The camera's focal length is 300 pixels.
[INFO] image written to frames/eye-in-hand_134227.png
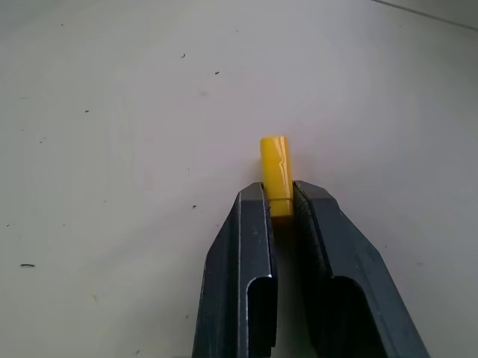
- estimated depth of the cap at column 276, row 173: 9.7 cm
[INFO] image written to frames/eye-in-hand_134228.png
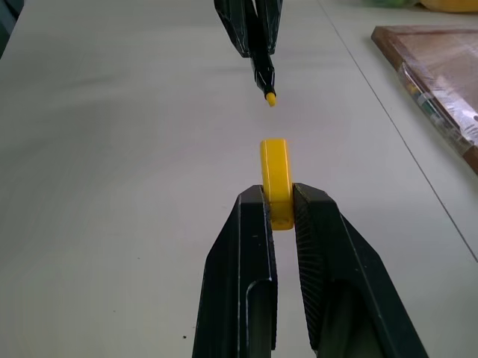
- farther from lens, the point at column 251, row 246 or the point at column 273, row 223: the point at column 273, row 223
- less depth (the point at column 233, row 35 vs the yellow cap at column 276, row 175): the yellow cap at column 276, row 175
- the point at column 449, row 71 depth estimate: 37.8 cm
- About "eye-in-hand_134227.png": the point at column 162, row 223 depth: 11.3 cm
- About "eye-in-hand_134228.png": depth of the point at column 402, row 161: 30.0 cm
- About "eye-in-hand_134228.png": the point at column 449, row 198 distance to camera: 27.5 cm
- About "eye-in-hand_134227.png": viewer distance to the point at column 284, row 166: 9.7 cm
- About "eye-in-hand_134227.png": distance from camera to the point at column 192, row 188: 12.1 cm
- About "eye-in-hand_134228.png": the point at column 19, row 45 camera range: 34.8 cm
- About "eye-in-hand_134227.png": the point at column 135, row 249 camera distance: 10.9 cm
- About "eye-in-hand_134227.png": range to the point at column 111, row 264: 10.7 cm
